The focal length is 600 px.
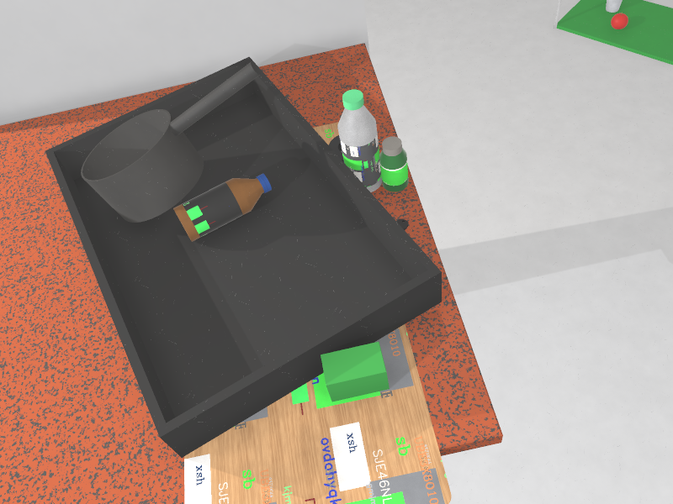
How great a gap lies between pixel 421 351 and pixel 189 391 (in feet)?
1.038

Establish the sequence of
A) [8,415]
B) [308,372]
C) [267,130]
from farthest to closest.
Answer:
[267,130], [8,415], [308,372]

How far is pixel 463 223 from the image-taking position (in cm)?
193.6

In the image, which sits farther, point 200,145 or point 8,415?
point 200,145

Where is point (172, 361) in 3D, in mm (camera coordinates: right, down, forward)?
(-229, 154, 840)

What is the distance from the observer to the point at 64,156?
105.3cm

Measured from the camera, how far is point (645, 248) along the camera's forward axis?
1.787 metres

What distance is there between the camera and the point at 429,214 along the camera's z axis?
6.483ft

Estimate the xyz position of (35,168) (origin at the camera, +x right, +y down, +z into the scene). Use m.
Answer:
(-0.567, -0.158, 1.133)

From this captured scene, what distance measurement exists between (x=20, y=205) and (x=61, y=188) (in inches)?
6.21

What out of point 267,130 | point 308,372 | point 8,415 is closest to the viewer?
point 308,372

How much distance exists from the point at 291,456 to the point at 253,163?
0.523 metres

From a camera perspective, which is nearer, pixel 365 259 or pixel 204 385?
pixel 204 385

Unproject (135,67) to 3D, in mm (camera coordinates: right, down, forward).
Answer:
(-402, -368, 1198)

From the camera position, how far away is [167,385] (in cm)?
82.0

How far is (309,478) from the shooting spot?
722 millimetres

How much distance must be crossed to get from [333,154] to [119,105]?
535mm

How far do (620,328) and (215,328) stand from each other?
123.7cm

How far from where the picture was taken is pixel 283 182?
1.017 metres

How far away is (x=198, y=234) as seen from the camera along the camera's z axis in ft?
3.086

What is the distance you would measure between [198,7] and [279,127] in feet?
0.909

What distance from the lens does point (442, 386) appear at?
767 mm
